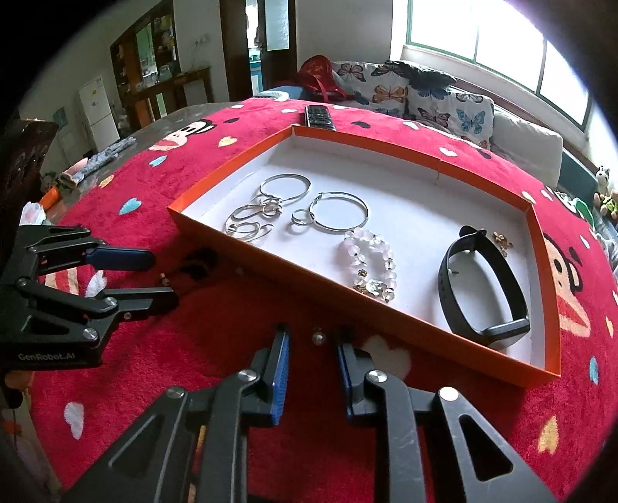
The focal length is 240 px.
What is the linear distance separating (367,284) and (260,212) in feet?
0.352

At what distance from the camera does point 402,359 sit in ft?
0.380

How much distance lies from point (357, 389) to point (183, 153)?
368 mm

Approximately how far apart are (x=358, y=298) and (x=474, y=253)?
12.3 cm

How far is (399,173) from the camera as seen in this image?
8.99 inches

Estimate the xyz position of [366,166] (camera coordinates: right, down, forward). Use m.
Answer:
(0.061, -0.110, 0.237)

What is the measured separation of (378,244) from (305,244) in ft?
0.172

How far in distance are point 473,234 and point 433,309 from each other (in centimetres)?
6.9

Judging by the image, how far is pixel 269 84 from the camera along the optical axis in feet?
6.802

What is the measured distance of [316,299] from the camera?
0.135 m

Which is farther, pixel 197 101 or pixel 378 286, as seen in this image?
pixel 197 101

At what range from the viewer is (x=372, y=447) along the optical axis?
0.290ft

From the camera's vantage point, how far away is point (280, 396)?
0.076 m

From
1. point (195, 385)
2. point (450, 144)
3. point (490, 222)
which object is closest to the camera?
point (195, 385)

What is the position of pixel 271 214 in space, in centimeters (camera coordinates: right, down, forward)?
(-3.2, -4.4, 19.2)

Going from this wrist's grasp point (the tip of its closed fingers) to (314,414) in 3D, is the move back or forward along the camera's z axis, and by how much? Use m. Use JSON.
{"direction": "back", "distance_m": 0.029}

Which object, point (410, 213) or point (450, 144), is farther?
point (450, 144)

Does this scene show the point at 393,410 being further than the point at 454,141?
No

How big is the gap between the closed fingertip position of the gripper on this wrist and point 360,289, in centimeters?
3.9

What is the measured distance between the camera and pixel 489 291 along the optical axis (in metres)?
0.136

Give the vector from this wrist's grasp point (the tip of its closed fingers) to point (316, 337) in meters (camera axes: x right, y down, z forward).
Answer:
(0.003, 0.001, -0.007)

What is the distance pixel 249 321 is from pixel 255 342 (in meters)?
0.014

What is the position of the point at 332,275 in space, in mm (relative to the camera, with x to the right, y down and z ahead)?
(14, 5, 151)

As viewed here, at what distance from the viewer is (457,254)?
0.158m

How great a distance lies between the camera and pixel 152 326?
0.421 feet

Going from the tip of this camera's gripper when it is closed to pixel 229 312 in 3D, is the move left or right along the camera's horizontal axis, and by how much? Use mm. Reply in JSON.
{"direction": "left", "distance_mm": 49}

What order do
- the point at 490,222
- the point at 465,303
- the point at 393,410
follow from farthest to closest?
the point at 490,222 > the point at 465,303 > the point at 393,410
